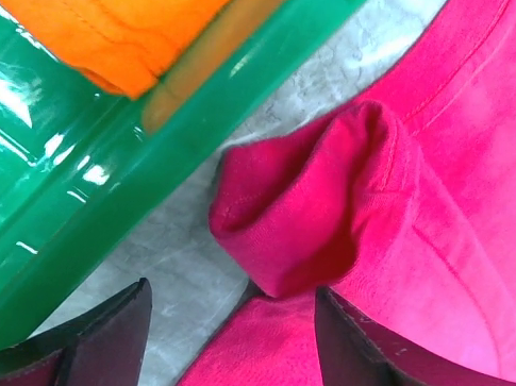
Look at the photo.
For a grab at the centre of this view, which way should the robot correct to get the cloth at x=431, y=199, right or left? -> right
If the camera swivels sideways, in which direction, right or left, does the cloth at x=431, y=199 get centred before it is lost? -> right
